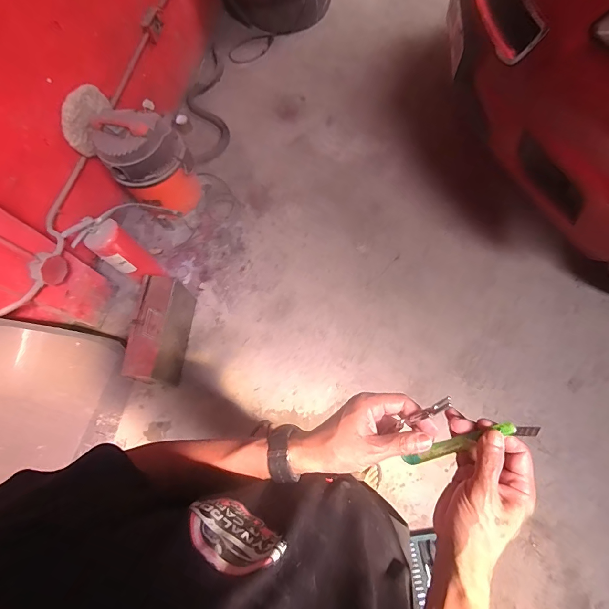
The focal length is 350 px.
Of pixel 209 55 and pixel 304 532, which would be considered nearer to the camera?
pixel 304 532

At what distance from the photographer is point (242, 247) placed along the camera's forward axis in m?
1.64

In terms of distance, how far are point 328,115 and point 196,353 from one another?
54.38 inches

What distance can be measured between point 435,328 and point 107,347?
1305 millimetres

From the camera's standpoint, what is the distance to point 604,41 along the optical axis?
82.3cm

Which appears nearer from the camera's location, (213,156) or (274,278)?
(274,278)

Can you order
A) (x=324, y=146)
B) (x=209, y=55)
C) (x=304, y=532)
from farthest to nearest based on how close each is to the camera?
1. (x=209, y=55)
2. (x=324, y=146)
3. (x=304, y=532)

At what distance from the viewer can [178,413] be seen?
138.2 centimetres

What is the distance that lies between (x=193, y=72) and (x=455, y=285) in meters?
1.79

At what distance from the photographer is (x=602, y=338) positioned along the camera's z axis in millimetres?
1346

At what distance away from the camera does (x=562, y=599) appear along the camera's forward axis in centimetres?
110.8

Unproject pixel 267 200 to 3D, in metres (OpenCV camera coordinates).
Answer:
(-0.180, -0.512, 1.726)

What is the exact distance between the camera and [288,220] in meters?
1.68

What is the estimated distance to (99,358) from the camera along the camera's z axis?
1.32 meters

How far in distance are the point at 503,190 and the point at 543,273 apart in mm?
407

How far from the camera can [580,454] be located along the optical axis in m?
1.25

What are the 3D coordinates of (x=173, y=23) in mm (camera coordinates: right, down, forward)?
(-632, -1350, 1683)

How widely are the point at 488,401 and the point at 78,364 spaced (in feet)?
4.97

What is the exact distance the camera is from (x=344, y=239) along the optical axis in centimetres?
161.1

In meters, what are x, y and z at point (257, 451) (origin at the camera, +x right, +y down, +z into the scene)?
(-0.051, 0.160, 0.382)

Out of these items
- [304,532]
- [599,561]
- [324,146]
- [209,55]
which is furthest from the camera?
[209,55]

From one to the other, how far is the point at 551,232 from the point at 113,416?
6.333ft

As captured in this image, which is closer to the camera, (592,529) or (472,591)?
(472,591)
